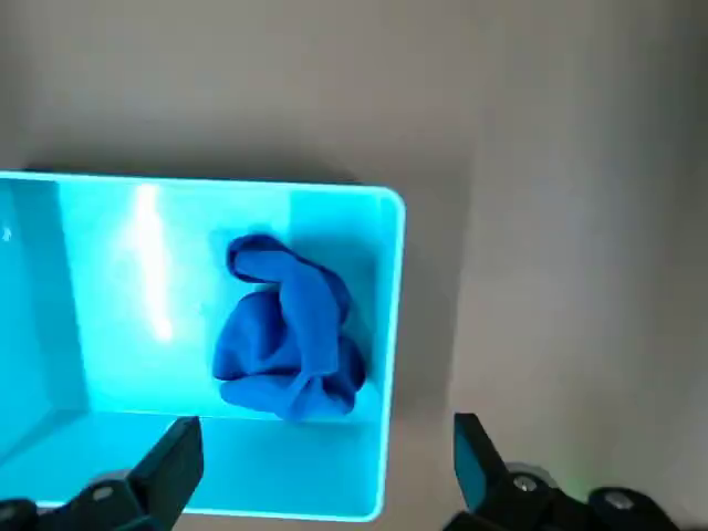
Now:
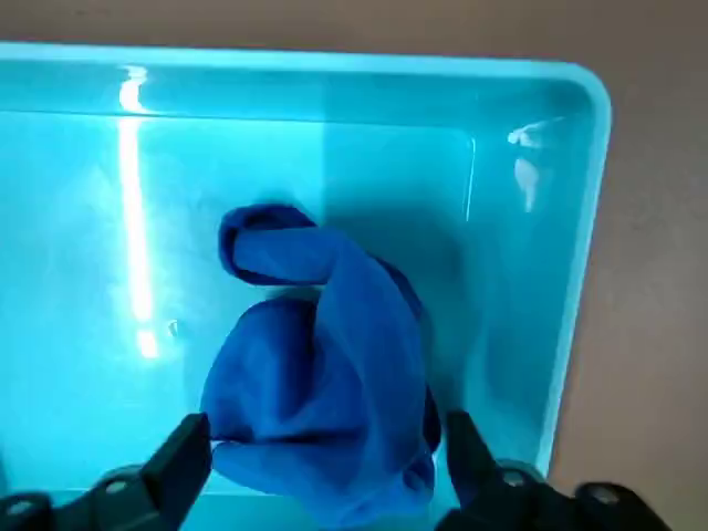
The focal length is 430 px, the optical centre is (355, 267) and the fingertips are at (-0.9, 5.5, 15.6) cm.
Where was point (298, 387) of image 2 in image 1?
[271, 341]
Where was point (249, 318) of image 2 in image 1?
[243, 302]
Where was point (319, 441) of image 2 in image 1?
[281, 373]
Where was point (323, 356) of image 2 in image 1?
[286, 323]
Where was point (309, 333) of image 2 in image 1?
[278, 310]
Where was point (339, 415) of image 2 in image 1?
[292, 357]
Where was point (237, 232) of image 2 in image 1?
[236, 253]
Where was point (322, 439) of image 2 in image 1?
[283, 372]
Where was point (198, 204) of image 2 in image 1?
[212, 234]
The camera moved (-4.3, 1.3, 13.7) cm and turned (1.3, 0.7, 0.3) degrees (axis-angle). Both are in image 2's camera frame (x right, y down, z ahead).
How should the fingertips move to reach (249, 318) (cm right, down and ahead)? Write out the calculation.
Match in image 1: (243, 302)
Lens distortion: small, but there's too little parallax to triangulate reliably
Depth by eye: about 20.8 cm
Right of the camera = (x - centre x) * depth / focal length = (249 - 355) * 20.8 / 430 = -5.1 cm
Down from the camera = (y - centre y) * depth / focal length = (318 - 267) * 20.8 / 430 = 2.5 cm
From the fingertips = (right, down, depth) - fingertips = (-5.1, 2.5, 20.8) - (-0.9, 5.5, 15.6) = (-4.2, -3.0, 5.2) cm
Between the fingers? no
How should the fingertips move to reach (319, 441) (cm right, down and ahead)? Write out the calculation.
Match in image 1: (281, 373)
Lens distortion: small
Without the rotation = (281, 373) rotated by (-1.3, -0.7, -0.3) degrees = (276, 384)
Shift in y = 384 - 441 = -57 px
Pixels from centre = 384 - 267 = 117 px
Depth = (focal length * move down - pixels from centre * move ahead) / shift = (430 * 1.3 - 117 * 13.7) / (-57) = (559 - 1602.9) / (-57) = -1043.9 / (-57) = 18.3 cm
Right of the camera = (x - centre x) * depth / focal length = (319 - 355) * 18.3 / 430 = -1.5 cm
Down from the camera = (y - centre y) * depth / focal length = (441 - 267) * 18.3 / 430 = 7.4 cm
From the fingertips = (right, down, depth) - fingertips = (-1.5, 7.4, 18.3) - (-0.9, 5.5, 15.6) = (-0.6, 1.9, 2.7) cm
Between the fingers? no
